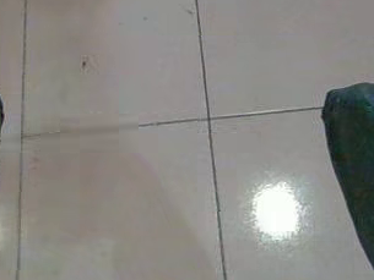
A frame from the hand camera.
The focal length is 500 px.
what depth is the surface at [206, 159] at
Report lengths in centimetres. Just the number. 75.2
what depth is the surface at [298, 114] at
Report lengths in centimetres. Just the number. 76.1
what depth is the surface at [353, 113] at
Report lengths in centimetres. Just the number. 9.2
